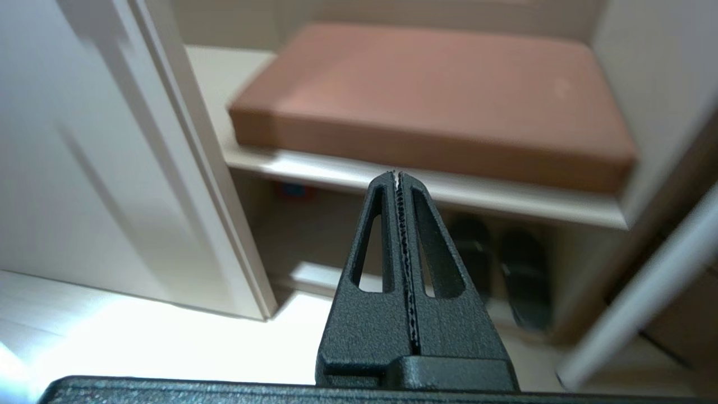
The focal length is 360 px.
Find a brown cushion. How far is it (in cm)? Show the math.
Pixel: (455, 101)
Endpoints: (259, 74), (623, 121)
Apparent span = sqrt((623 - 259)**2 + (121 - 74)**2) = 367 px
True span ~ 66.1 cm
Distance from the camera = focal length * true span / apparent span = 360 * 66.1 / 367 = 64.8 cm
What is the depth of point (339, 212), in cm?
106.8
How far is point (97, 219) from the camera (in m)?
0.73
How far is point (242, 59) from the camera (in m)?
0.99
